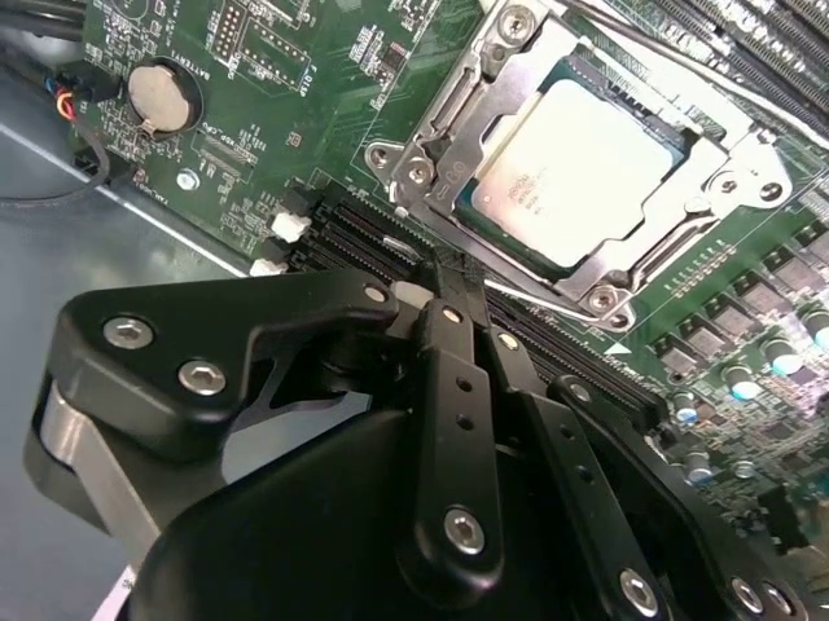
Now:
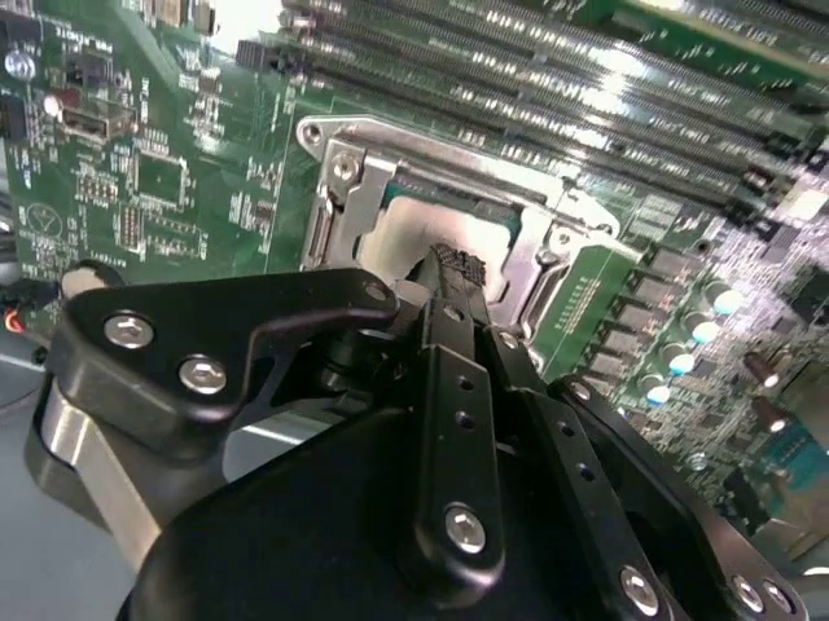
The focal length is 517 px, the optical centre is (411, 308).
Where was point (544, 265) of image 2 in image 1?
[689, 213]
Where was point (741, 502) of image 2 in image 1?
[775, 521]
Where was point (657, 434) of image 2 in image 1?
[716, 429]
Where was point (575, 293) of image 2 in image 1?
[704, 255]
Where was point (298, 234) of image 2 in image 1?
[424, 96]
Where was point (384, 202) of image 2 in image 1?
[544, 83]
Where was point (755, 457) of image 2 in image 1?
[804, 481]
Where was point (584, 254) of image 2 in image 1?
[737, 213]
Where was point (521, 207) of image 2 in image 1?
[695, 136]
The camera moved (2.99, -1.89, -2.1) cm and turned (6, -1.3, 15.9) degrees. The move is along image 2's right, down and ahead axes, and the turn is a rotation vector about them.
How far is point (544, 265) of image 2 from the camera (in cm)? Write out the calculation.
Same point in image 1: (689, 213)
Lens distortion: small
Corrected for the turn = (689, 213) rotated by (-6, 1.3, -15.9) degrees = (669, 194)
Disparity in x = 669 - 544 = 125 px
Pixels from centre = 669 - 411 = 258 px
Depth = (focal length * move right - pixels from centre * move ahead) / disparity = (517 * 2.99 - 258 * (-2.1)) / 125 = (1545.83 - (-541.8)) / 125 = 2087.63 / 125 = 16.7 cm
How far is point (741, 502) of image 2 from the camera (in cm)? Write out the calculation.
Same point in image 1: (775, 521)
Lens distortion: small
Corrected for the turn = (775, 521) rotated by (-6, 1.3, -15.9) degrees = (863, 473)
Disparity in x = 863 - 741 = 122 px
Pixels from centre = 863 - 411 = 452 px
Depth = (focal length * move right - pixels from centre * move ahead) / disparity = (517 * 2.99 - 452 * (-2.1)) / 122 = (1545.83 - (-949.2)) / 122 = 2495.03 / 122 = 20.5 cm
